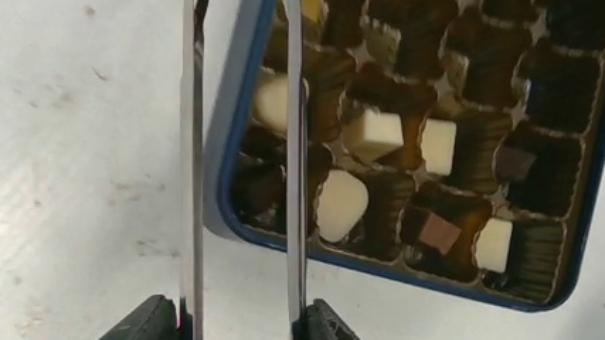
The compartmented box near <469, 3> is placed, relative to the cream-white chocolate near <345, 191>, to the right in this shot.
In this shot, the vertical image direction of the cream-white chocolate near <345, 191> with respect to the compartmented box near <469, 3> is down.
